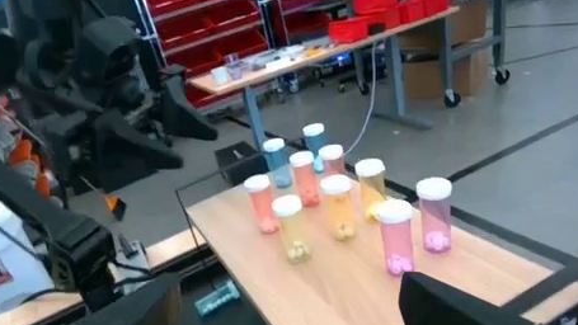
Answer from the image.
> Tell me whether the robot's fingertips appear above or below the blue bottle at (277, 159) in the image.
In the image, the robot's fingertips are below the blue bottle at (277, 159).
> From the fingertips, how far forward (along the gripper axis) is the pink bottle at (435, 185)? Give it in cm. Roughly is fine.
22 cm in the pointing direction.
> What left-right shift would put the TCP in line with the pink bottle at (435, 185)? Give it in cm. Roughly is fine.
Close to 14 cm right.
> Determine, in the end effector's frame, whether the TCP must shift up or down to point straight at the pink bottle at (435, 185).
It's down.
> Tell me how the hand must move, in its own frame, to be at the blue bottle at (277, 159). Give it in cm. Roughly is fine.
You'd move 2 cm right, 6 cm down and 42 cm forward.
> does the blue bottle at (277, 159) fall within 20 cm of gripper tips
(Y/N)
N.
